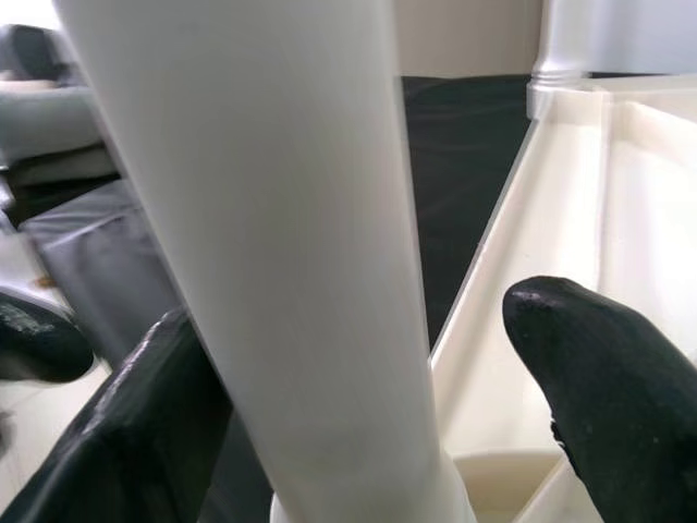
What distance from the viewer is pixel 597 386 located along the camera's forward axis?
6.8 centimetres

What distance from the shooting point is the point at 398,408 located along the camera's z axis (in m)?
0.071

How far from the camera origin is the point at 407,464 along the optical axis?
0.076 m

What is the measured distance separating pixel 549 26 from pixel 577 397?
0.559 m

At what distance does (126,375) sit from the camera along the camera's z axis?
66 mm

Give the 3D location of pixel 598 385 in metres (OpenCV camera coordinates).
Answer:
(0.040, 0.020, 0.068)

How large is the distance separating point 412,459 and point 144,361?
4.8 centimetres

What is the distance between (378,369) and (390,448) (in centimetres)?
1.7

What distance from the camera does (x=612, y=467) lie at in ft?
0.216

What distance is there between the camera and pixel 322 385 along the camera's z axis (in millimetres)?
65

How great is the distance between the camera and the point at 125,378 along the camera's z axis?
6.5cm

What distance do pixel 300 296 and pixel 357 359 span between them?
13 mm

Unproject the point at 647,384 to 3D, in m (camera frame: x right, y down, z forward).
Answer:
(0.043, 0.017, 0.061)

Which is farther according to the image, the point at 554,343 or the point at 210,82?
the point at 554,343

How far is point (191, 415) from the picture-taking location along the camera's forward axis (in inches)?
2.58

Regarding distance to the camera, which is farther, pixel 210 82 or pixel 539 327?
pixel 539 327

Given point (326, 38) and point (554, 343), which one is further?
point (554, 343)

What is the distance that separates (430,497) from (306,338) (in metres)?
0.046

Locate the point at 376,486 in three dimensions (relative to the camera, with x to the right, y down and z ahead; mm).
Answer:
(5, 40, 77)

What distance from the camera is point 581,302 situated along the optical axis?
0.262 feet

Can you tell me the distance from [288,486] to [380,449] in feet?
0.062
